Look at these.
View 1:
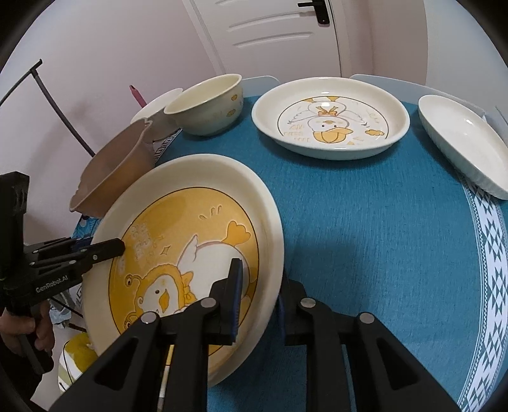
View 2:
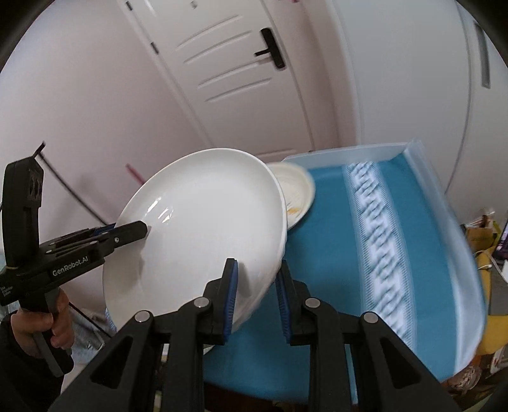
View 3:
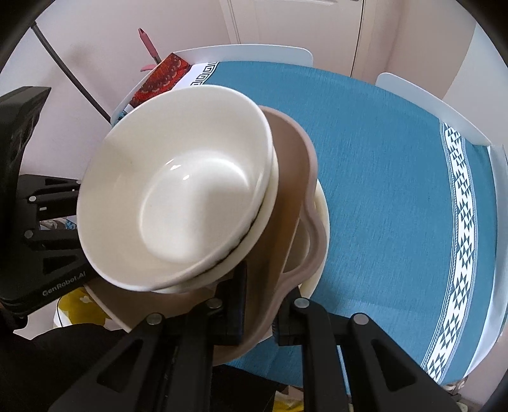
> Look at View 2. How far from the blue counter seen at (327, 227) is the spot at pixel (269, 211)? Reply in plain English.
6.9 in
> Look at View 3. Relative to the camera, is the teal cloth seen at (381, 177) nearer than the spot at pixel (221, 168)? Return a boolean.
false
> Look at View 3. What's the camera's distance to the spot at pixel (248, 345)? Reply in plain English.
Maybe 2.7 in.
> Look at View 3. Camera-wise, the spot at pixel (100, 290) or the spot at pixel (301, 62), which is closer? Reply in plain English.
Looks like the spot at pixel (100, 290).
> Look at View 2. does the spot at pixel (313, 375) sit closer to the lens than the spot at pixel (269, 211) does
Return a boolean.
true
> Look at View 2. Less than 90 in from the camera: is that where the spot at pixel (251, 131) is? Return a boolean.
true
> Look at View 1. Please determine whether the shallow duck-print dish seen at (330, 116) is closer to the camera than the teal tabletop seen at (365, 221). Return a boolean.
false
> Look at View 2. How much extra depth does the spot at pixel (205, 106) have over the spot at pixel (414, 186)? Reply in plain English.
Depth difference is 34.6 in.
